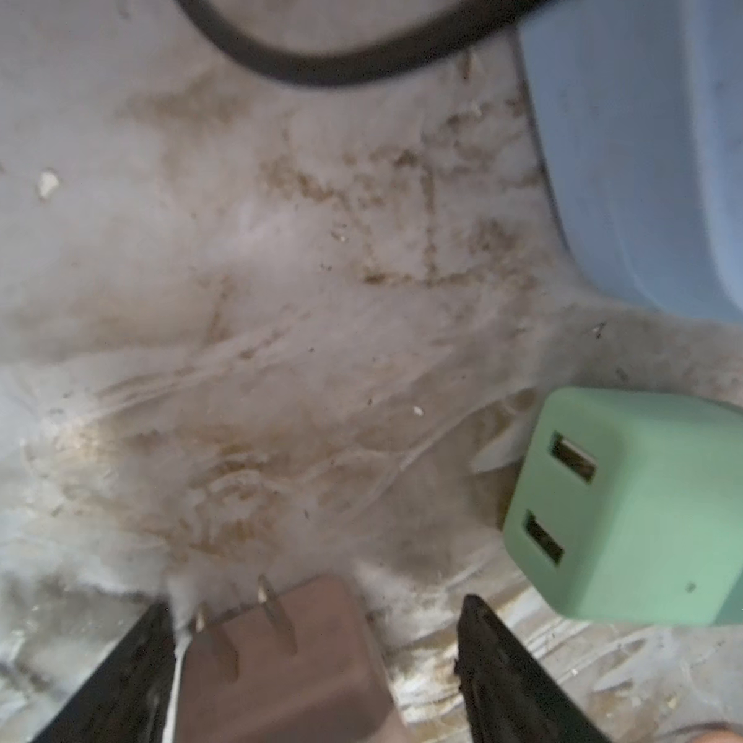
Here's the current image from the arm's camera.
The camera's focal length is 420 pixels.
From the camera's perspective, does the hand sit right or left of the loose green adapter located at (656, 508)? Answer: left
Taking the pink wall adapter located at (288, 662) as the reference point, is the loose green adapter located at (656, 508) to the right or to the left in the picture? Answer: right
